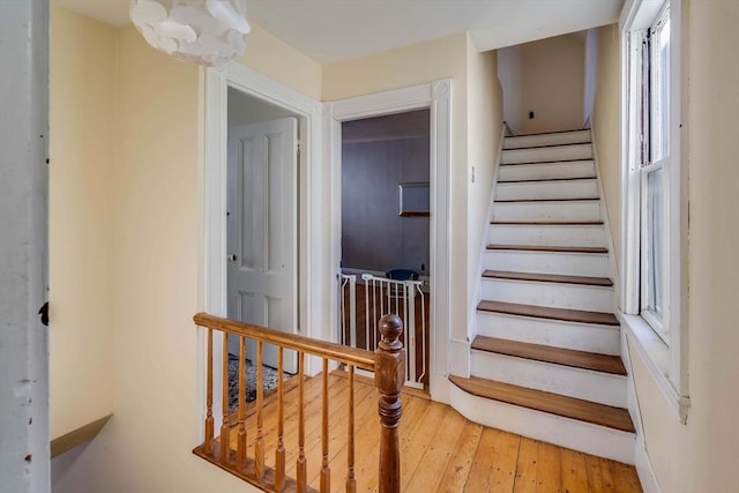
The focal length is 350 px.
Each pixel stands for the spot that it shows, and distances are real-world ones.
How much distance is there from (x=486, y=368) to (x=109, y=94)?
2.93 meters

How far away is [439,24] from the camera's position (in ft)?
7.06

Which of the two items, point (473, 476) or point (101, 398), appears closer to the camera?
point (473, 476)

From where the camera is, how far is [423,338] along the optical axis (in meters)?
2.62

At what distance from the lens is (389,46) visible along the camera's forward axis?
2.42 m

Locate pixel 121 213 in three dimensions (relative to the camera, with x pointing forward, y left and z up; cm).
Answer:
(214, 152, 21)

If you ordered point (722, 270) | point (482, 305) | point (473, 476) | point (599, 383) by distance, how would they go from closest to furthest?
point (722, 270)
point (473, 476)
point (599, 383)
point (482, 305)

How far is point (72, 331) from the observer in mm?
2021

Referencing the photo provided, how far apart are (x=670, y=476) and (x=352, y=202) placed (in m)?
5.92

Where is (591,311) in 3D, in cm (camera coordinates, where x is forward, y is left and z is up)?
(237, -151, -44)

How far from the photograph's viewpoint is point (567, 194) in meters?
3.10

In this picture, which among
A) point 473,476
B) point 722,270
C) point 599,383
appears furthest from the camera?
point 599,383

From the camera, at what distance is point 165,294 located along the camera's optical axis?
6.53ft

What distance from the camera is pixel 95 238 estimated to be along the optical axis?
210 centimetres

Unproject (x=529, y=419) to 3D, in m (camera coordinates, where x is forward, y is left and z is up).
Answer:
(1.97, -0.90, -0.98)

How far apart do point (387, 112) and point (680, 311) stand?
201 centimetres

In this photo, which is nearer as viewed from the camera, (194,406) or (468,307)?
(194,406)

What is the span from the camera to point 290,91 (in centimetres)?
241

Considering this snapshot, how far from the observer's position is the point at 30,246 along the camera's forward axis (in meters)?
0.34

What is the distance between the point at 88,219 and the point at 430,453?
2.37m

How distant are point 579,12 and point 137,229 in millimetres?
2916

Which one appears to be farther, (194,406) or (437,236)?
(437,236)

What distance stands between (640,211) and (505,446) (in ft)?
4.84
